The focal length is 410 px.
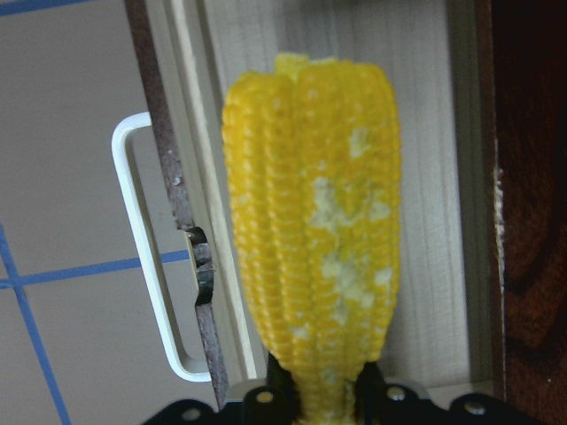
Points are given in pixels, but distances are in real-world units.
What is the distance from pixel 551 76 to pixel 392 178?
105mm

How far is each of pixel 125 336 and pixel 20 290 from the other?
0.110 metres

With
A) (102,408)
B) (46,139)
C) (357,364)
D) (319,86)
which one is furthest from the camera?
(102,408)

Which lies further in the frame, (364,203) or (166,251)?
(166,251)

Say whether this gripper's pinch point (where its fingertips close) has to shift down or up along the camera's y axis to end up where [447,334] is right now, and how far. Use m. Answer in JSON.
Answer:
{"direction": "down", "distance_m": 0.028}

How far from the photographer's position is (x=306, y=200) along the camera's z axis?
10.8 centimetres

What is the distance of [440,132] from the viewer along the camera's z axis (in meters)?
0.255

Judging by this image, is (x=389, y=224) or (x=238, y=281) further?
(x=238, y=281)

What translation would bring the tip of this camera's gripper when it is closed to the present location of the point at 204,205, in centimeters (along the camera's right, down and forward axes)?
(-5.6, -6.2, 6.0)

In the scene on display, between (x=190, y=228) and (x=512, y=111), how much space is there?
0.153 m

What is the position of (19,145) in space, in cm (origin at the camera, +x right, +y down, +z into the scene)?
(-24.0, -6.2, 36.8)

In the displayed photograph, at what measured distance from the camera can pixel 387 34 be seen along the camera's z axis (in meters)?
0.239

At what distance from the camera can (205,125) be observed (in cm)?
21.5

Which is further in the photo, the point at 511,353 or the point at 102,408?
the point at 102,408

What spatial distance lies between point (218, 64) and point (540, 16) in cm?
16.3

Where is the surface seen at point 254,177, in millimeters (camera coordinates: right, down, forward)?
(-8, -10, 109)

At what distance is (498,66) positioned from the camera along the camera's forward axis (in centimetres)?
16.4

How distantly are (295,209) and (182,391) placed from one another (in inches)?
15.93

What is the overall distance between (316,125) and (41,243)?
381 mm

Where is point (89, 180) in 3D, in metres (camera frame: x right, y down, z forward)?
(-0.181, -0.031, 0.379)

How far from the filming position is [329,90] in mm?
102

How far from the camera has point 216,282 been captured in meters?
0.224

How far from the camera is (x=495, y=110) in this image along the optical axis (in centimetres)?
16.8

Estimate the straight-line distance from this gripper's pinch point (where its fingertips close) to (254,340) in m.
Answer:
0.096

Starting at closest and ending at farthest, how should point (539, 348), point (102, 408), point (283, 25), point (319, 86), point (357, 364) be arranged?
point (319, 86)
point (357, 364)
point (539, 348)
point (283, 25)
point (102, 408)

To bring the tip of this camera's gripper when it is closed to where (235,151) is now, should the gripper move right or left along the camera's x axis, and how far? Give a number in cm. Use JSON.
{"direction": "left", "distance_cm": 2.6}

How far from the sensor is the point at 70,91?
0.358 meters
